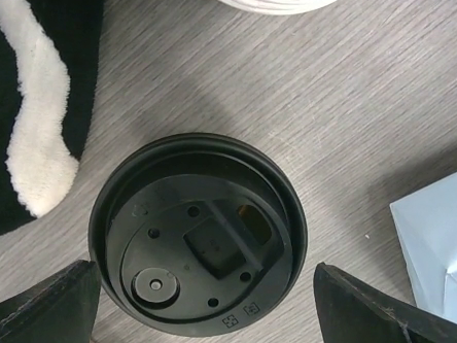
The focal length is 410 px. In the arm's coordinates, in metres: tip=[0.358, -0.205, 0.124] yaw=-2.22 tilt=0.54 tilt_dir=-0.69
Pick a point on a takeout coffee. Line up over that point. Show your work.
Takeout coffee: pixel (197, 235)
Spot straight below the gripper: (205, 264)
Gap right in the image ≈ -0.003 m
Gap up in the image ≈ 0.012 m
Image right, in the arm's axes = (cos(yaw), sin(yaw)) = (cos(-2.22), sin(-2.22)) = (-0.605, -0.797)
Image up, in the arm's axes = (-sin(yaw), cos(yaw)) = (0.797, -0.605)
Move = gap right × image right + gap up × image up = -0.003 × (-0.605, -0.797) + 0.012 × (0.797, -0.605) = (0.011, -0.005) m
Target = tip + move = (0.358, -0.205) + (0.011, -0.005) = (0.369, -0.210) m
Distance to move = √(0.011² + (-0.005)²) = 0.012 m
Lined up before the move (within 0.02 m)? 0.012 < 0.02, so yes
